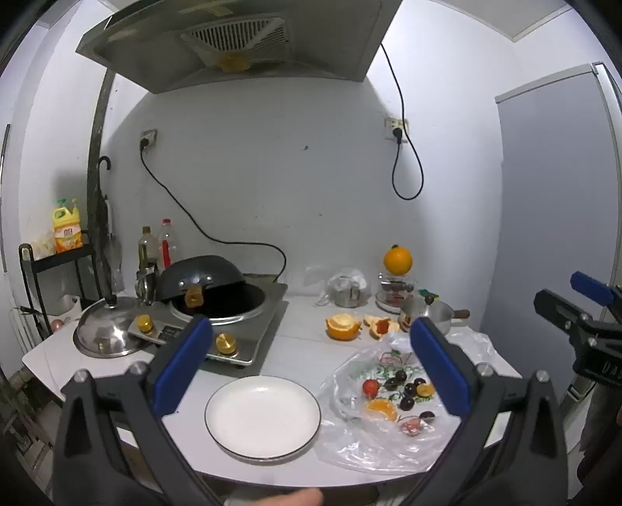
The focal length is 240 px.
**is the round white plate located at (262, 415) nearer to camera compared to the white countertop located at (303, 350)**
yes

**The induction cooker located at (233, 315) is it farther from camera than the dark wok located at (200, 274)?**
no

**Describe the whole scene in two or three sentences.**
A white countertop in a small kitchen holds a cooker with a dark wok, an empty white plate with a dark rim, and a clear plastic bag under some pieces of fruit. A metal range hood hangs above, and bottles, a metal lid and a small black rack are on the left. Black gripper arms with blue pads reach in from the bottom of the view.

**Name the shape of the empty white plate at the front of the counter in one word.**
Round

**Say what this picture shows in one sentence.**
It shows a wide-angle view of a kitchen counter with a wok on a cooker, a white plate and assorted fruit, seen from behind black and blue gripper fingers.

